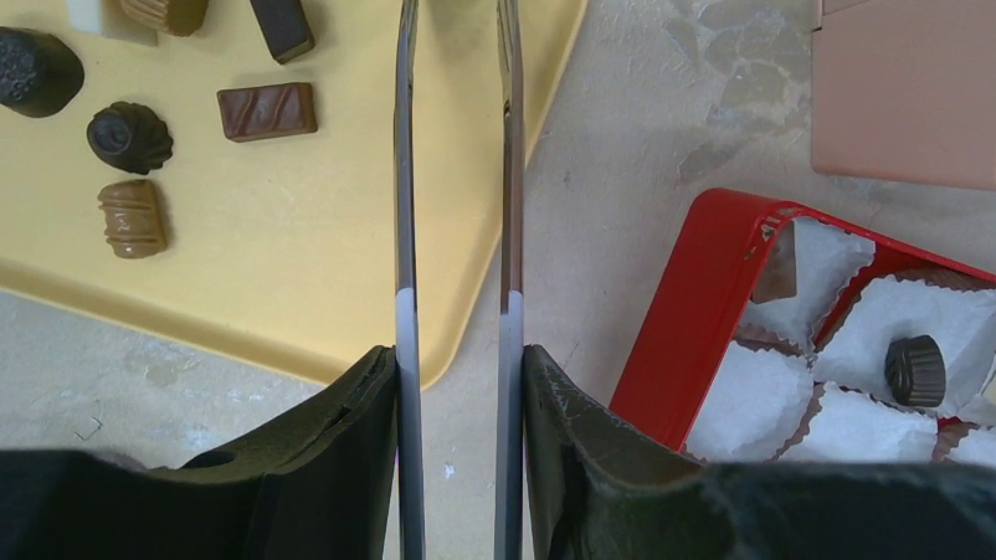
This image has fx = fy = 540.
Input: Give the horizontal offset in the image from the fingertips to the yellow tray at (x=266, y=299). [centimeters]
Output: 9.4 centimeters to the left
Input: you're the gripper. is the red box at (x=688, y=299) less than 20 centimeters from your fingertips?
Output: yes
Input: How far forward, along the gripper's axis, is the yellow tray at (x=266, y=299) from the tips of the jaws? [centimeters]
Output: approx. 7.1 centimeters
